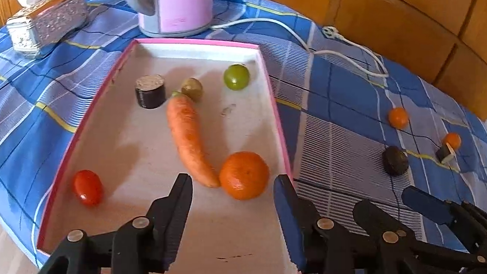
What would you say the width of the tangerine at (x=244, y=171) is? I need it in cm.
3.7 centimeters
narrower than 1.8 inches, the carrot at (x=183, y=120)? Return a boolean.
True
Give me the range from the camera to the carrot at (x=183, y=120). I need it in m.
0.200 meters
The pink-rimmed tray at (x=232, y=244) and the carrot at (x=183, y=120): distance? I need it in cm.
11.4 centimeters
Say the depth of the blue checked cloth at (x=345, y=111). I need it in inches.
11.6 inches
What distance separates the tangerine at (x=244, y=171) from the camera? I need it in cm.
16.3 centimeters
